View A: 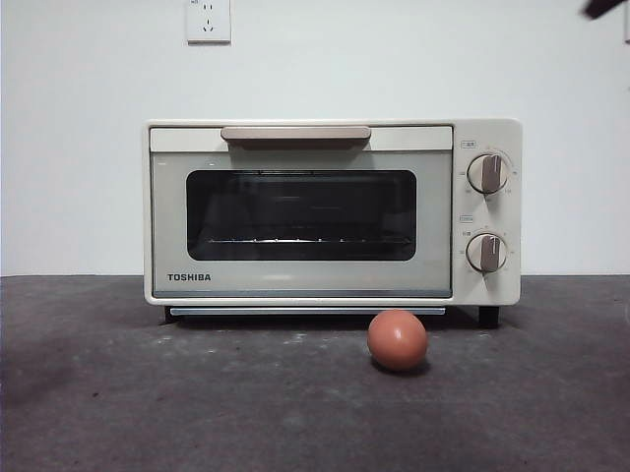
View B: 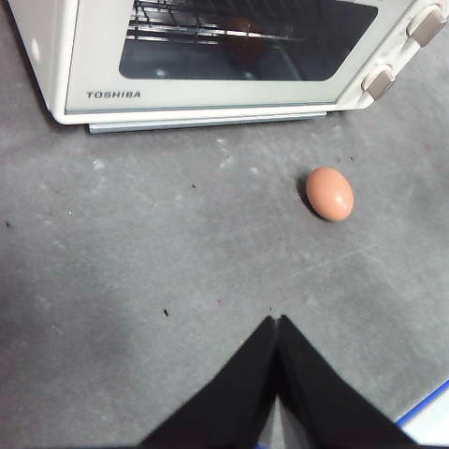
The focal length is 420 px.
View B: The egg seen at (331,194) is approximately 1.9 inches in width.
